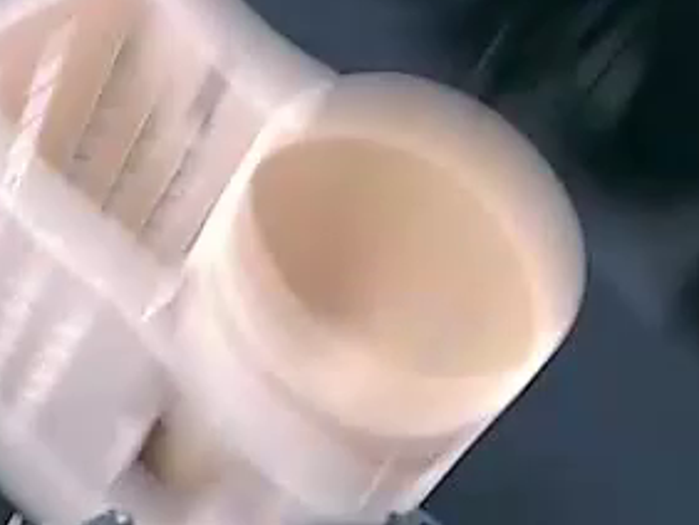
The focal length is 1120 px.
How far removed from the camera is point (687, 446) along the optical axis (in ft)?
1.54

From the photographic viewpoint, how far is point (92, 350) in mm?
304

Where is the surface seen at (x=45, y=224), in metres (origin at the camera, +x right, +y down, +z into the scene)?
(-0.075, -0.010, 0.274)

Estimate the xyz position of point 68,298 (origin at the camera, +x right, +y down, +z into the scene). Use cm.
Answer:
(-7.5, 0.9, 29.4)

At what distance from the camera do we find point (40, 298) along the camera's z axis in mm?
302

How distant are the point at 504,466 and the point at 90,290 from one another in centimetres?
20.3

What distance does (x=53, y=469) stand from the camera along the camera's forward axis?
0.35 m

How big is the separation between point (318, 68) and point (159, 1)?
0.14 metres

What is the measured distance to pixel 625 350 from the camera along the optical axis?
18.70 inches

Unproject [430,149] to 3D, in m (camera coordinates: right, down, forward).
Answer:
(0.019, -0.027, 0.280)

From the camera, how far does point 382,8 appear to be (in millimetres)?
493

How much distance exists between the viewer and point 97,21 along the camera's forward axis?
0.33m

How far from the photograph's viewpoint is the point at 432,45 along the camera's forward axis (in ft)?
1.63

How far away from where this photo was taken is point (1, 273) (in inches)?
12.05
